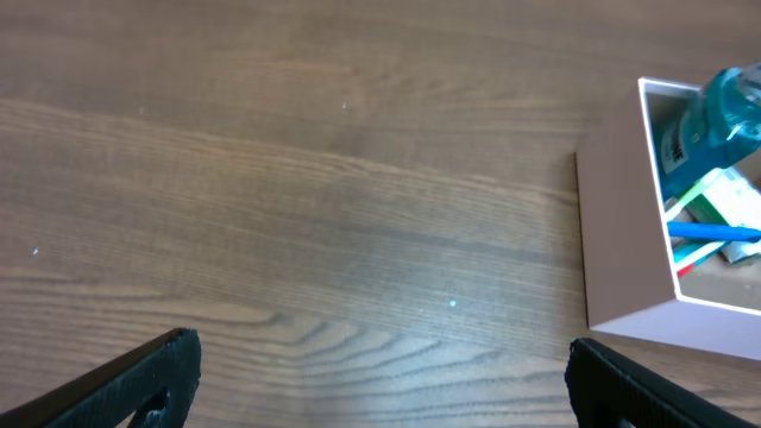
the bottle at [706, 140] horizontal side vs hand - right
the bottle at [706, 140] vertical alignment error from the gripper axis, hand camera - up 0.001 metres
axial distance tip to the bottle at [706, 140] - 0.194 metres
